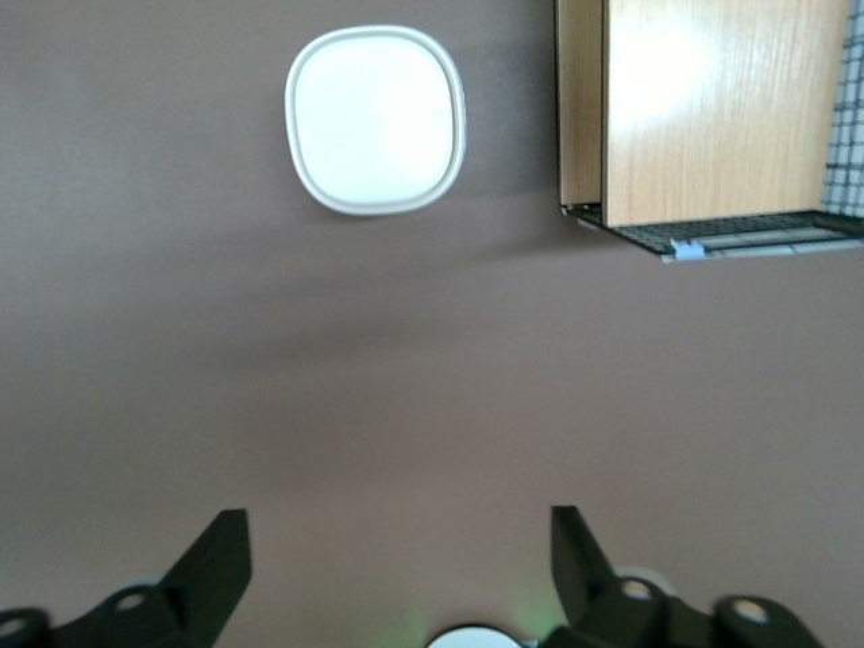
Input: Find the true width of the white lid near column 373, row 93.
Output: 12.9 cm
